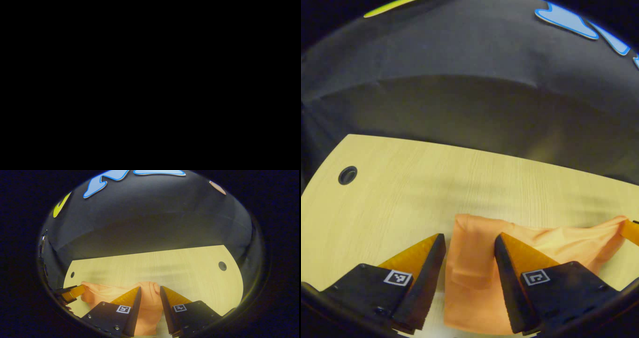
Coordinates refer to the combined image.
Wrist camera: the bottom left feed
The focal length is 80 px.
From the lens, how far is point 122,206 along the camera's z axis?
18.7 centimetres

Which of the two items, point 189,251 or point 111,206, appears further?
point 189,251

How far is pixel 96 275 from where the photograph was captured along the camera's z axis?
0.29m

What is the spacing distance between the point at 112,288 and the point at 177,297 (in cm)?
22.7

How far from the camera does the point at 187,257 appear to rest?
31.0 centimetres

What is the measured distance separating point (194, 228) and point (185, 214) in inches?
3.23

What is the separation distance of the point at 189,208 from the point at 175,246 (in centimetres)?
20.7

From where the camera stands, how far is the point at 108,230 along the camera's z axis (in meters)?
0.26

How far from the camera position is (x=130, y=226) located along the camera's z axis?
250mm

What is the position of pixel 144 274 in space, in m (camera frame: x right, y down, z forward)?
(-0.022, 0.082, 0.280)

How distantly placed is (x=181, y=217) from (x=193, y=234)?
0.10 meters

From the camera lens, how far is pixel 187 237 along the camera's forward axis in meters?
0.29

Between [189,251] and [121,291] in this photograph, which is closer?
[121,291]

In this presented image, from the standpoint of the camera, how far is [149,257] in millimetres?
341

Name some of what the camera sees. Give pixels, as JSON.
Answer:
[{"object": "shirt", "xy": [149, 301]}]

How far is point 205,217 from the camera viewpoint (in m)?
0.20

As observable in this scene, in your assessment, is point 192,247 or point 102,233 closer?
point 102,233

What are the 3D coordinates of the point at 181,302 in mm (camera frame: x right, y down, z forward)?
(45, 75, 81)
